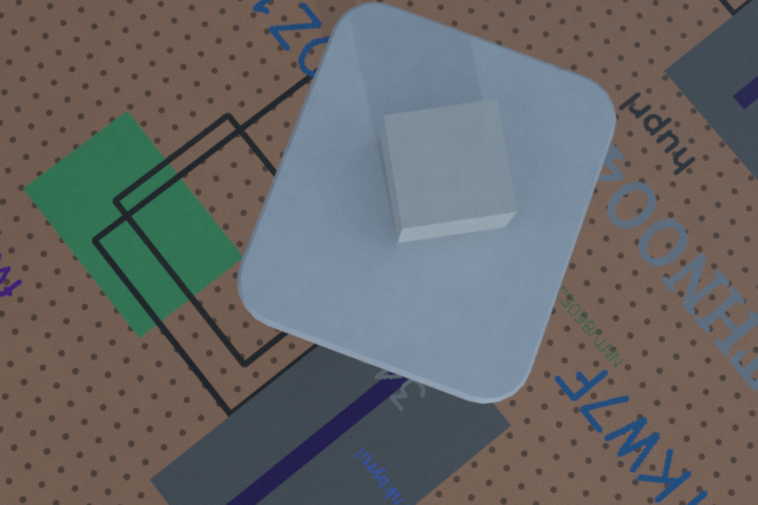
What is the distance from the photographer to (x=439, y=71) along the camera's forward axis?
0.333 metres

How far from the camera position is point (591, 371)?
517mm

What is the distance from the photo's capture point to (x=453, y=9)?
53.9cm

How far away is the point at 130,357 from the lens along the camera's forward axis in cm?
51.0

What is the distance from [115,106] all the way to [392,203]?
239mm

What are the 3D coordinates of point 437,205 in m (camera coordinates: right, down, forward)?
(0.014, -0.012, 0.305)

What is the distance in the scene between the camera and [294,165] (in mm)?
327

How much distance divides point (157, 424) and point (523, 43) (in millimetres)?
224

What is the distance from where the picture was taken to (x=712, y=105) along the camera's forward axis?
53.7 centimetres

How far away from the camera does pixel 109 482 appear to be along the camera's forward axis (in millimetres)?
502

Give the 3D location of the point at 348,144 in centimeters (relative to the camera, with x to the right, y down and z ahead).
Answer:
(-0.8, -2.9, 32.8)

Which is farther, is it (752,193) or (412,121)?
(752,193)

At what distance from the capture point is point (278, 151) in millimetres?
526

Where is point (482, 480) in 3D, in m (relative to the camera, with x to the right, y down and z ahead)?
(0.042, 0.093, 0.508)

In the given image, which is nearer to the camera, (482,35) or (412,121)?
(412,121)

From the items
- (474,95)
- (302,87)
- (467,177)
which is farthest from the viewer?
(302,87)

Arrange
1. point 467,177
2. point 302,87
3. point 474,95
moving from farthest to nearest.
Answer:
point 302,87, point 474,95, point 467,177

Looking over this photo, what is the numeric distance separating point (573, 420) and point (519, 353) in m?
0.201

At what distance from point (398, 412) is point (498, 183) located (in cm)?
22.2

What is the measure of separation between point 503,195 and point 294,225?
56 millimetres

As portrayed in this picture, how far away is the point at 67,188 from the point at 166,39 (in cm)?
7.7

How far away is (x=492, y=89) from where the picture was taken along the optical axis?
33.2 centimetres
